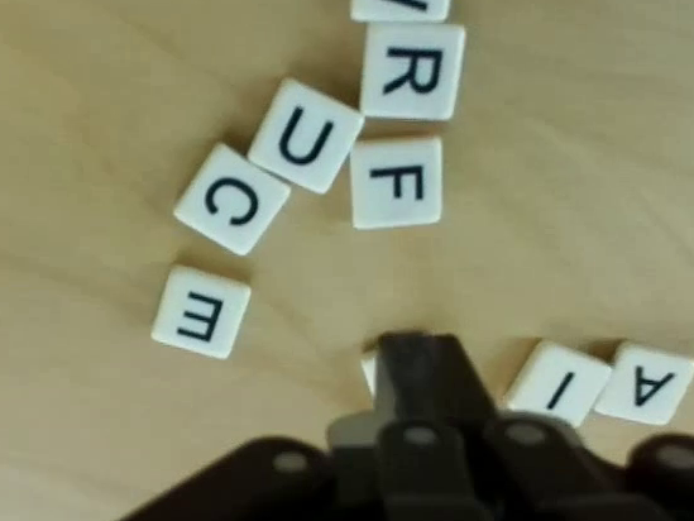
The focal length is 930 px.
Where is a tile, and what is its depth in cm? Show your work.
Pixel: (310, 129)
Edges: (264, 116), (346, 157)
Size in pixels = sqrt((346 - 264)**2 + (157 - 116)**2) = 92 px
Real size ~ 1.9 cm
Distance from the camera = focal length * real size / size in pixels = 930 * 1.9 / 92 = 19.2 cm
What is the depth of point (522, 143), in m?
0.19
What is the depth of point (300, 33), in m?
0.18
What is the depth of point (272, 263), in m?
0.20
